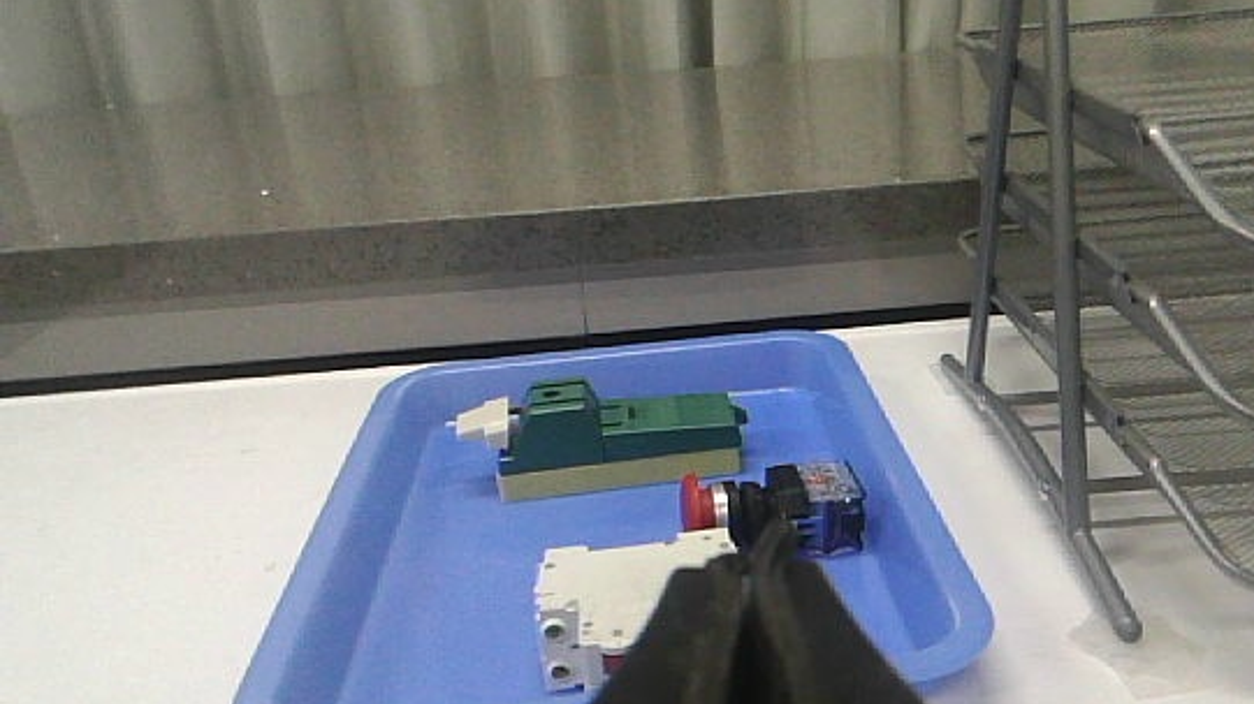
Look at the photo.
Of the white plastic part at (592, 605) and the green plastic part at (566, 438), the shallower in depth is the white plastic part.
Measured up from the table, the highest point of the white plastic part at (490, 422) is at 4cm.
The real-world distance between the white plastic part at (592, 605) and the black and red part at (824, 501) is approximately 12cm.
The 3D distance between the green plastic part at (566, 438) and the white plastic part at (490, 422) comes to 4cm.
